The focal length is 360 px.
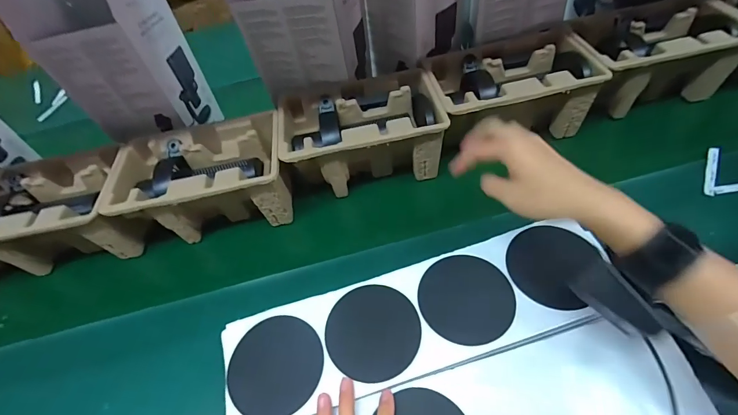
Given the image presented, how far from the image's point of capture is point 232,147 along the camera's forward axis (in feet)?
1.768

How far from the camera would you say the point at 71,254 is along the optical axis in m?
0.546

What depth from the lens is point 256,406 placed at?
0.332 meters

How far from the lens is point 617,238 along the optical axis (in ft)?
0.925

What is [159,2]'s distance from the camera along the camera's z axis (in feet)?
1.805

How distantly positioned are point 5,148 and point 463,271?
0.773 m

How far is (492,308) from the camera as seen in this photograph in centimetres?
35.5

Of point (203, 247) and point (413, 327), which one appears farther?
point (203, 247)

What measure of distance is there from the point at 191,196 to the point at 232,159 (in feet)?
0.311

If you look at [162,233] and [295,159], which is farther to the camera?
[162,233]

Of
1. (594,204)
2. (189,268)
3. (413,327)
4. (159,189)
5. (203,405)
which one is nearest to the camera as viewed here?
(594,204)

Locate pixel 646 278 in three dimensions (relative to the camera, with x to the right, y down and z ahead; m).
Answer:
(0.213, 0.055, 0.274)

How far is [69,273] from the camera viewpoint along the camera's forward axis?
1.738 feet

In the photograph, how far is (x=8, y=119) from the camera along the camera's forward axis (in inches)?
35.36

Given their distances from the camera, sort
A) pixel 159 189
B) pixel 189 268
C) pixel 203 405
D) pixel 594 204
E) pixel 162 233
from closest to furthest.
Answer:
pixel 594 204 → pixel 203 405 → pixel 159 189 → pixel 162 233 → pixel 189 268

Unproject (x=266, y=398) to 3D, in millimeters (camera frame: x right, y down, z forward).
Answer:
(-96, 180, 335)

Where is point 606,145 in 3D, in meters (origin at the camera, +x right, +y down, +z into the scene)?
(0.368, -0.097, 0.553)

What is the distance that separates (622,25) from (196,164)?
66.1cm

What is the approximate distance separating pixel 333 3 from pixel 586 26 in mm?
386

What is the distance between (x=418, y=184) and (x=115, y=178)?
0.425 m

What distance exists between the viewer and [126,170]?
495mm

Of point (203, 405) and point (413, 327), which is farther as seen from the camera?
point (203, 405)

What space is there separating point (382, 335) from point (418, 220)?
0.249 metres
